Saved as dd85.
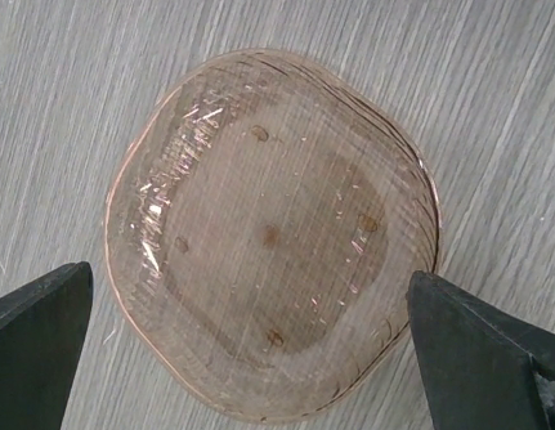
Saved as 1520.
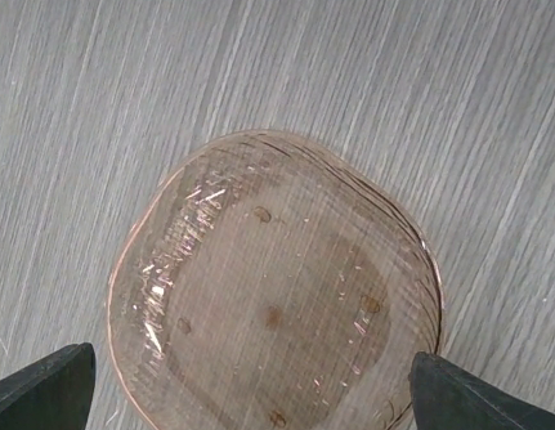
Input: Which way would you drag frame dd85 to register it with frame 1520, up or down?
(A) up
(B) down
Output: (B) down
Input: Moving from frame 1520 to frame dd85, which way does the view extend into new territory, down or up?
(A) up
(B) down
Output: (B) down
